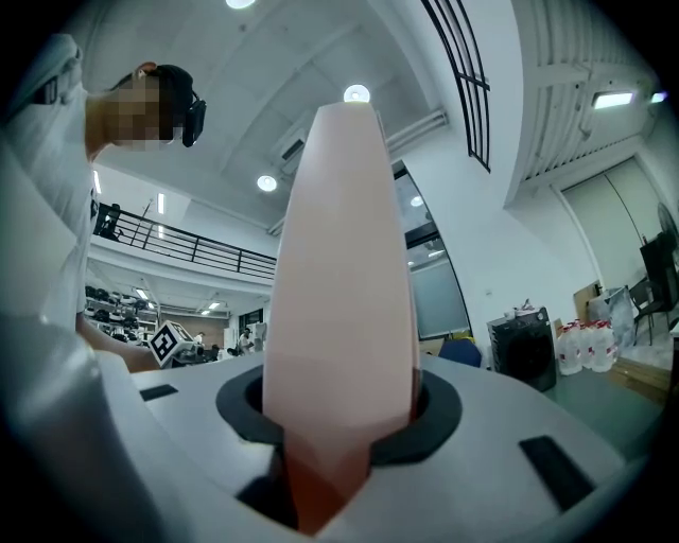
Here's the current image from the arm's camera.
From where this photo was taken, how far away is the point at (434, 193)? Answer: Close to 8.8 ft.
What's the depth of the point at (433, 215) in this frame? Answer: Its depth is about 8.7 ft.
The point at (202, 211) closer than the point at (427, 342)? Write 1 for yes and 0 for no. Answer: 0
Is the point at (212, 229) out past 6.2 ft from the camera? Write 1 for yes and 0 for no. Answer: 1
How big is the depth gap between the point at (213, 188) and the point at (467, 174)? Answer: It's 5.5 ft deeper.
